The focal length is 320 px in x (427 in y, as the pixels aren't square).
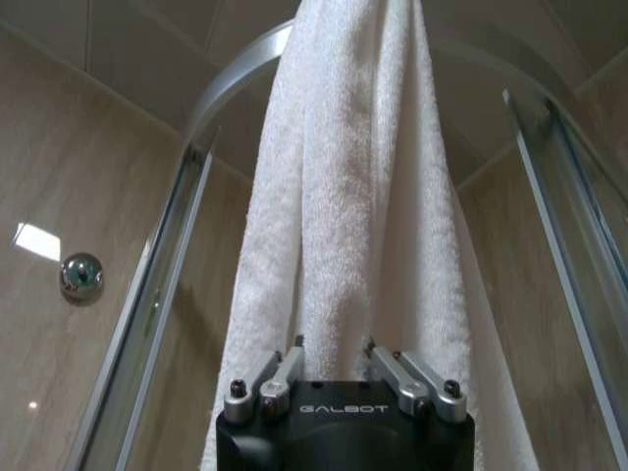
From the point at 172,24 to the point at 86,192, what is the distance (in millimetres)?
412

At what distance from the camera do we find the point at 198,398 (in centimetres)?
85.0

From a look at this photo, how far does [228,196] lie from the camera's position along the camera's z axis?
1.11 m

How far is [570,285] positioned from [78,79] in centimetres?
123.9

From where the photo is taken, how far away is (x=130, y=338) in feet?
1.49

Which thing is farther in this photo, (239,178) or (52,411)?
(239,178)

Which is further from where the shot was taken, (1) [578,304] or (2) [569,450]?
(2) [569,450]

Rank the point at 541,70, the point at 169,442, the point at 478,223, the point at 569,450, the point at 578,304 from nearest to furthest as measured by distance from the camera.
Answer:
the point at 578,304, the point at 541,70, the point at 569,450, the point at 169,442, the point at 478,223

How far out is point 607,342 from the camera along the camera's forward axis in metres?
0.35

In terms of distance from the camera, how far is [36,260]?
0.75 meters

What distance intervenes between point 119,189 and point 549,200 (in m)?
1.01

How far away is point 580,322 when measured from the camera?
0.36 m

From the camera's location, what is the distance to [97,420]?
1.312 feet

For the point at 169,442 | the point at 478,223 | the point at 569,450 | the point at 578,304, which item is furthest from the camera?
the point at 478,223

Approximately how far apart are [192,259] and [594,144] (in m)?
0.96

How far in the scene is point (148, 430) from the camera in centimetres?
76.6

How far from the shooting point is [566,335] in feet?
2.53

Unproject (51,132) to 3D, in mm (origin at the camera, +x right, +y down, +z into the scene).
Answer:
(-726, -217, 860)

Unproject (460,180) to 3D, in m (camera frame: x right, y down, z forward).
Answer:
(0.514, -0.161, 1.149)

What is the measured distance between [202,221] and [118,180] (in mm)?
249

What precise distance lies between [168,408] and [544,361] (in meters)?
0.94

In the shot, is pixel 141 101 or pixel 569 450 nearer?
pixel 569 450

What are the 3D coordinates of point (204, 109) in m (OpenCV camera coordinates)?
(-0.210, -0.180, 0.588)
